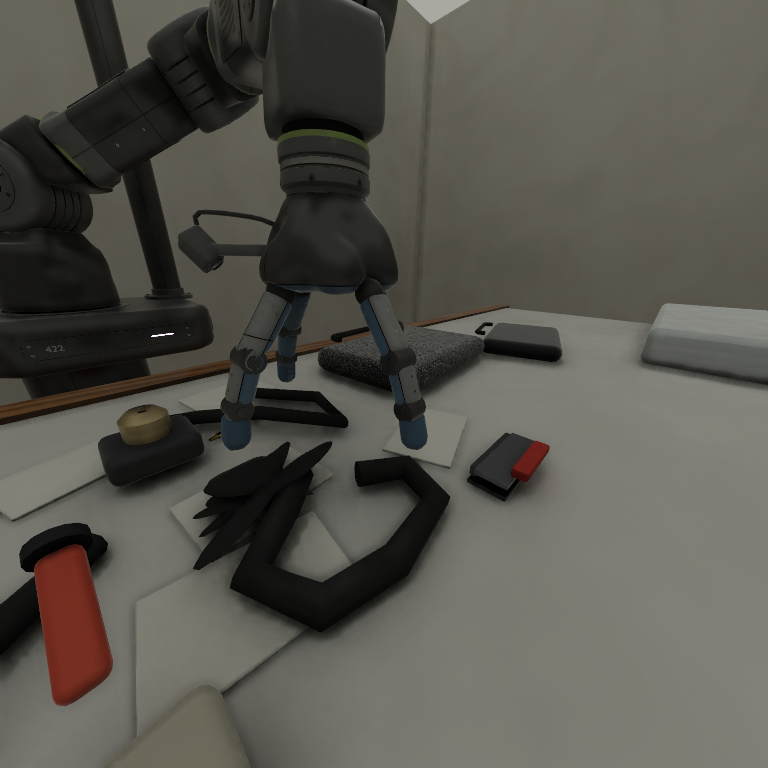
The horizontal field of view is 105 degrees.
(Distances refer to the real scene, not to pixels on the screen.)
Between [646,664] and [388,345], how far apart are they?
213 millimetres

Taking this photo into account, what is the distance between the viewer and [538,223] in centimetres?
189.7

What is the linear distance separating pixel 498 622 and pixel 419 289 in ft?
8.858

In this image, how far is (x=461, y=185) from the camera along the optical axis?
2.163m

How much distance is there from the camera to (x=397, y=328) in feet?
0.633

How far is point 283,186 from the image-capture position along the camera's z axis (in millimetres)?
187

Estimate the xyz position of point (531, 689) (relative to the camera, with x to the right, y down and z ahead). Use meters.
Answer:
(0.069, 0.143, 0.136)

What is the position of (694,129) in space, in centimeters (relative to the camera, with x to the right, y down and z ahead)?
(145.9, -119.6, 137.3)

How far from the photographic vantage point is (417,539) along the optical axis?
0.191 metres

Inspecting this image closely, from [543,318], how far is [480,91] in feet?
6.139

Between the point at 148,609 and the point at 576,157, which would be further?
the point at 576,157

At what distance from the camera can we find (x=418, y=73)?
205.3 cm

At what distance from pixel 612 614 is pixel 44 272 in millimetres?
736

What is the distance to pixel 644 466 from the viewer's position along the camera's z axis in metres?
0.290

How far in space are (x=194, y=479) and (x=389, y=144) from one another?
8.222ft

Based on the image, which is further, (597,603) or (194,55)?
(194,55)

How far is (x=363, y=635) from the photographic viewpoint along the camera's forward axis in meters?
0.155

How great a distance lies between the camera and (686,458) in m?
0.303

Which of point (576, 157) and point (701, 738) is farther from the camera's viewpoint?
point (576, 157)

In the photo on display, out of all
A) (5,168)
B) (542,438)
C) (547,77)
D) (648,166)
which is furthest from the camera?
(547,77)

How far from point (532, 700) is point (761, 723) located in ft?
0.319

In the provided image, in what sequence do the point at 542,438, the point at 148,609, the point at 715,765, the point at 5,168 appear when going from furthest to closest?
the point at 5,168, the point at 542,438, the point at 148,609, the point at 715,765

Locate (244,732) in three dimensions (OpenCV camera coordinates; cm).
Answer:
(-5.9, 14.6, 12.3)
